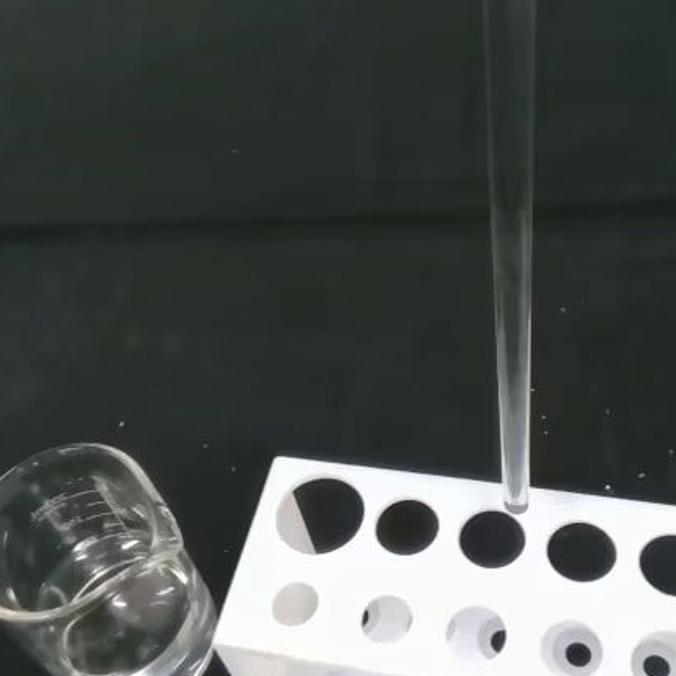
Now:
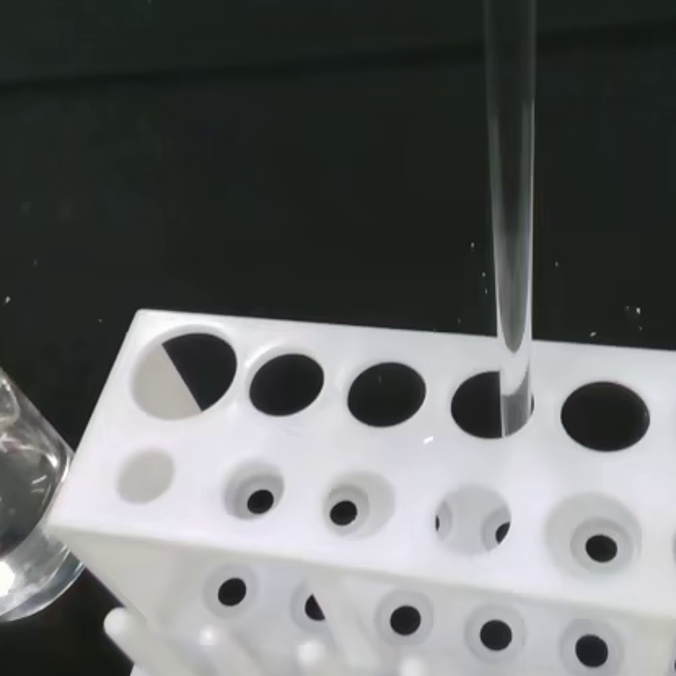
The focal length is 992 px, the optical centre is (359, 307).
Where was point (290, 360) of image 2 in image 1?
[407, 506]
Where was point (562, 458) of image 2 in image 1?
[642, 599]
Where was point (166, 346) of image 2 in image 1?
[300, 488]
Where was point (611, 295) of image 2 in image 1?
[655, 442]
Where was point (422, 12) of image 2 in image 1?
[478, 177]
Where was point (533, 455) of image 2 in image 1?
[617, 596]
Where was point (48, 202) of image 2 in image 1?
[152, 337]
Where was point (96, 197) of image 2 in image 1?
[196, 334]
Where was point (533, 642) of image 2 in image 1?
out of view
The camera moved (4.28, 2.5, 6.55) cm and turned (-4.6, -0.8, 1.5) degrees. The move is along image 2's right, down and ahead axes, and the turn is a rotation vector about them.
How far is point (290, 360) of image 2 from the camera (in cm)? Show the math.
Same point in image 1: (407, 506)
Lens distortion: small
With the camera's turn undone = (407, 506) rotated by (4.6, 0.8, -1.5) degrees = (424, 423)
Disparity in x = 424 - 290 = 134 px
Pixels from centre = 424 - 359 = 65 px
Depth = (focal length × move right - pixels from centre × move ahead) / disparity = (992 × 4.28 - 65 × 6.55) / 134 = (4245.76 - 425.75) / 134 = 3820.01 / 134 = 28.5 cm
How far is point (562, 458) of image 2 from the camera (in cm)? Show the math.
Same point in image 1: (642, 599)
Lens distortion: small
With the camera's turn undone = (642, 599) rotated by (4.6, 0.8, -1.5) degrees = (658, 508)
Disparity in x = 658 - 562 = 96 px
Pixels from centre = 658 - 359 = 299 px
Depth = (focal length × move right - pixels from centre × move ahead) / disparity = (992 × 4.28 - 299 × 6.55) / 96 = (4245.76 - 1958.45) / 96 = 2287.31 / 96 = 23.8 cm
